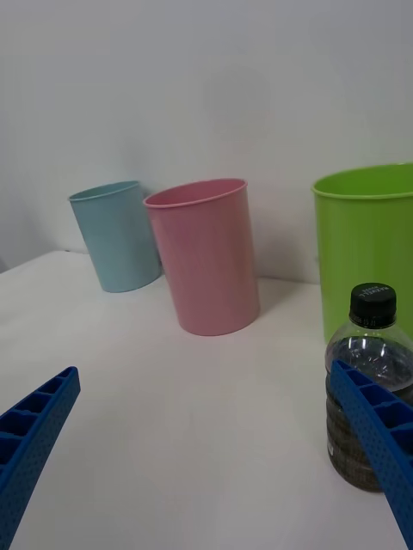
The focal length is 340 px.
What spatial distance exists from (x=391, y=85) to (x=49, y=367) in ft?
2.158

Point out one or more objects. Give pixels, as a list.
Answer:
- bottle (348, 435)

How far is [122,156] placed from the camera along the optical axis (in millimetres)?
807

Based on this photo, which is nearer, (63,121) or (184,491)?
(184,491)

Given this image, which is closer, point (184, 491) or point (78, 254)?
point (184, 491)

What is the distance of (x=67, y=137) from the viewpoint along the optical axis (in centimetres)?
89.3

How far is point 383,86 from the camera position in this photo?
45.4 centimetres

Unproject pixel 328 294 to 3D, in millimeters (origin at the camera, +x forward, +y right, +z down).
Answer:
(432, 160, 21)

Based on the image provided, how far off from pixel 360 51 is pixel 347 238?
0.286 metres

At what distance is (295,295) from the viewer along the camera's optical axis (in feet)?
2.050

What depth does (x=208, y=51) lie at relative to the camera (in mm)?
578

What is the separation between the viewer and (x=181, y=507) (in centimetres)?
31.0

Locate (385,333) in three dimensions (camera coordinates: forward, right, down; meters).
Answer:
(0.246, 0.133, 0.041)

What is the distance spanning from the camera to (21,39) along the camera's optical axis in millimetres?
827

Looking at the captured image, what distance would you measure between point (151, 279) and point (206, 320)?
290mm

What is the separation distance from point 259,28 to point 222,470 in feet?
1.994

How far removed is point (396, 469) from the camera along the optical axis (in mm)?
88

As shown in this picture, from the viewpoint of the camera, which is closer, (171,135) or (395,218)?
(395,218)
